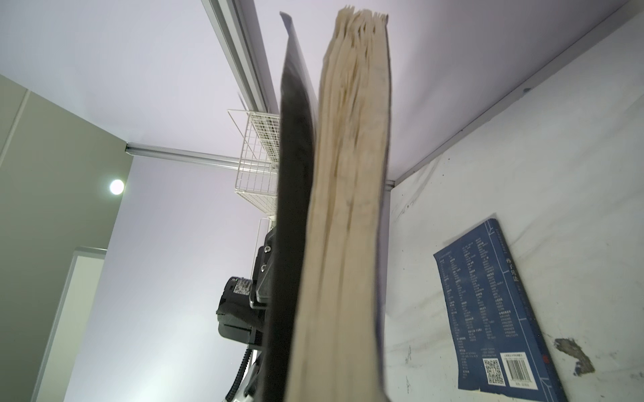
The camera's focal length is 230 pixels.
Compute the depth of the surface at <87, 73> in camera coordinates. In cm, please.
Approximately 42.8 centimeters.
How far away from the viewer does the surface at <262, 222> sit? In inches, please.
Roughly 30.7 inches from the viewpoint.
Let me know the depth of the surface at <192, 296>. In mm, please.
I'd say 737 millimeters.
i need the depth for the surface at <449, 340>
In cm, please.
38.1 centimeters or so.
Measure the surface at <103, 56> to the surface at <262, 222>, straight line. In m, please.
About 0.532 meters, straight-line.
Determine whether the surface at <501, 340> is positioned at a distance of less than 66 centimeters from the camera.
yes
